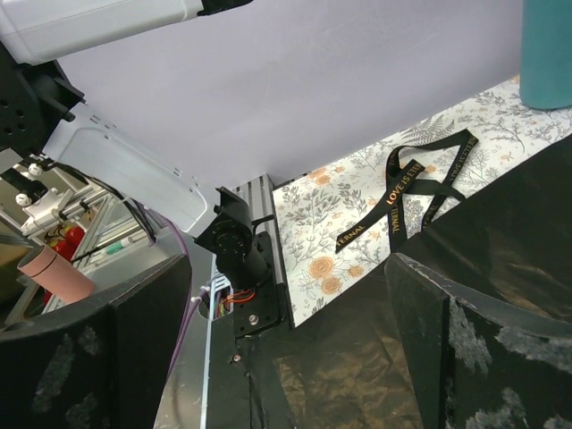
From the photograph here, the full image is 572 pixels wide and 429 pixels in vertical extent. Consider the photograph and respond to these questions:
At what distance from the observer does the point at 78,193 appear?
1.27 m

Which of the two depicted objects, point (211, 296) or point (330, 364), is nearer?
point (330, 364)

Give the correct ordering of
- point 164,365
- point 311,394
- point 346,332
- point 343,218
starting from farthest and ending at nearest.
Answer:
point 343,218 → point 346,332 → point 311,394 → point 164,365

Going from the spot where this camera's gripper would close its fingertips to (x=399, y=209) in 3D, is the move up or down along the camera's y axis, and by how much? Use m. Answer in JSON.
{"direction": "up", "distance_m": 0.033}

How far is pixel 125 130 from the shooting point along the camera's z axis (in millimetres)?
705

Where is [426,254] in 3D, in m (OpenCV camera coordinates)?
(0.169, 0.044, 0.431)

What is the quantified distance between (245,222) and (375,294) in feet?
0.62

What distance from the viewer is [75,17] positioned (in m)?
0.30

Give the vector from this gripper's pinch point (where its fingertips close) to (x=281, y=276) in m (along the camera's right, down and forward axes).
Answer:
(-0.011, 0.069, 0.386)

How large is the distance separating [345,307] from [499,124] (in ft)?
1.33

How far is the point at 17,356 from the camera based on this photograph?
0.185ft

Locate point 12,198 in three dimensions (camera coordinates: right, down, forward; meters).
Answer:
(-1.551, -0.109, 1.933)

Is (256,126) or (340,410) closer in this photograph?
(340,410)

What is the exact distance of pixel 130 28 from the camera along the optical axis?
31.6cm

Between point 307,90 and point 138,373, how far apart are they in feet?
2.20

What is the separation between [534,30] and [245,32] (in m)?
0.45

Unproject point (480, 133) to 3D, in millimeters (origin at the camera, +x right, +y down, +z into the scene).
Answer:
(316, -140, 574)

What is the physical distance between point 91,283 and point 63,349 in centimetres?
80.5

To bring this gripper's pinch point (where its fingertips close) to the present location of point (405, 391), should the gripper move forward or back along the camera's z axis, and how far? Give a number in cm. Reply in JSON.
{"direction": "forward", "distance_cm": 19.1}

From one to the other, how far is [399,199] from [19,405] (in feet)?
1.73

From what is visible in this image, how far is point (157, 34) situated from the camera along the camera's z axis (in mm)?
612

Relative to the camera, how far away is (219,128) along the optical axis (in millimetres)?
723

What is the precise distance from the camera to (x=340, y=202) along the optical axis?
60.5cm

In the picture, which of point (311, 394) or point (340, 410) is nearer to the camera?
point (340, 410)

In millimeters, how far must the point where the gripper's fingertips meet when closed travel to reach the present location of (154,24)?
290

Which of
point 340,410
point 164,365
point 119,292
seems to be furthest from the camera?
point 340,410

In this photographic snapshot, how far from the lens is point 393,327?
39.0cm
